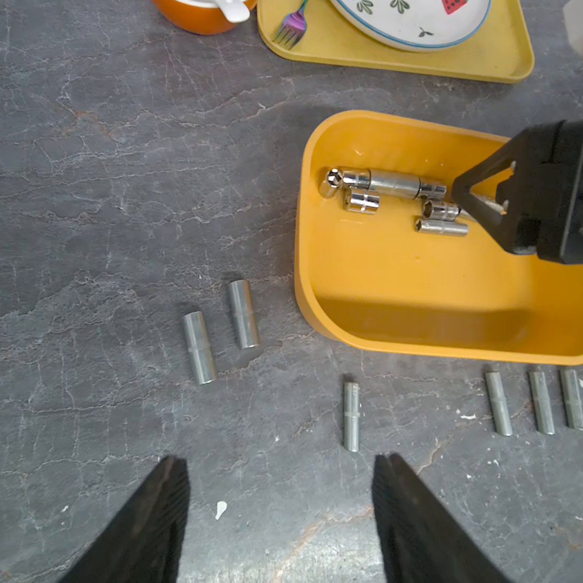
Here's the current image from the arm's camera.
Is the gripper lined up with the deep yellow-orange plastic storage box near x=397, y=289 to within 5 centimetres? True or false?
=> False.
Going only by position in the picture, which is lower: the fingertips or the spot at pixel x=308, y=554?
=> The spot at pixel x=308, y=554.
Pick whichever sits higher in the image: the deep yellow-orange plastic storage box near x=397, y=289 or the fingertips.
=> The deep yellow-orange plastic storage box near x=397, y=289.
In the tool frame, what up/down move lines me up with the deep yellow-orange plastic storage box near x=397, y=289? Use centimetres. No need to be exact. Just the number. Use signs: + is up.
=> -6
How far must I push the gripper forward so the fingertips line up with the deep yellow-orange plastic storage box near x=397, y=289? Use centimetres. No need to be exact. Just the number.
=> 20
